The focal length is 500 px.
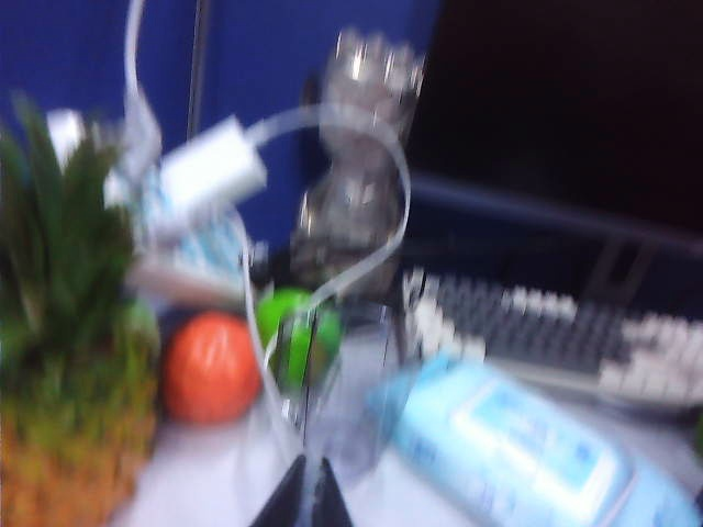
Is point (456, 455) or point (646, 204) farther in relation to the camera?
point (646, 204)

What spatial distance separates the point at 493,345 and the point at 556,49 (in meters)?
0.27

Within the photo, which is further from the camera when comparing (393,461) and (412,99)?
(412,99)

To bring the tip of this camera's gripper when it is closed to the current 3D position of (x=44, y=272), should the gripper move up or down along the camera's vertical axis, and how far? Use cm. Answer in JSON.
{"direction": "up", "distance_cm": 3.5}

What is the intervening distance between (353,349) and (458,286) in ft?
0.50

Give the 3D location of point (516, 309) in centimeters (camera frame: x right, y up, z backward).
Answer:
(17.6, -5.0, -56.3)

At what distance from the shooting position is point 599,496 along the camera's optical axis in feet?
1.12

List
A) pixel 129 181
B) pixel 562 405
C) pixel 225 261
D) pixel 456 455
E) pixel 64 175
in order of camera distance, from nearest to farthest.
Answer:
pixel 64 175, pixel 129 181, pixel 456 455, pixel 225 261, pixel 562 405

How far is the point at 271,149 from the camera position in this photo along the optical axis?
1.880 feet

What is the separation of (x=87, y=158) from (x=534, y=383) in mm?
441

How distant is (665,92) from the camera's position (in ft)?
1.37

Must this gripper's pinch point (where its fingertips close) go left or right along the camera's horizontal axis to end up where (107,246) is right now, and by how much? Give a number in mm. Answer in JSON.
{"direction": "left", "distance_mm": 101}

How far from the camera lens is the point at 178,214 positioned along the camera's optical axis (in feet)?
0.98

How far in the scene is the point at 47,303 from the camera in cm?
20.7

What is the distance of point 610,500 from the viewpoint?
0.34m

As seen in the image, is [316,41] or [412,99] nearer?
[412,99]

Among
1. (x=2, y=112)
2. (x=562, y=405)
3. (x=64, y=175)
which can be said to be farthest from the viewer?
(x=562, y=405)

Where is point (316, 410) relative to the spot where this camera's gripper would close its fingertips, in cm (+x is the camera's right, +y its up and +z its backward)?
(-2.5, -7.4, -28.9)

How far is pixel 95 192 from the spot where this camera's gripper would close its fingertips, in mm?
162

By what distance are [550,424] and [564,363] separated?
11.9 cm

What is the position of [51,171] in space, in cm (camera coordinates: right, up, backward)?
(-12.0, 3.6, -19.4)

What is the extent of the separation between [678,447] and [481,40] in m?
0.42

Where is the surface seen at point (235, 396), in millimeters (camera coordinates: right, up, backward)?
(-91, -95, -361)

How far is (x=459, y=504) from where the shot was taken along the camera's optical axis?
0.36 meters

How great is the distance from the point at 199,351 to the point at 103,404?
0.354ft

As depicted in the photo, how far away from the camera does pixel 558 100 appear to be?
42.0 centimetres

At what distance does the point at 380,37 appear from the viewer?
0.54 meters
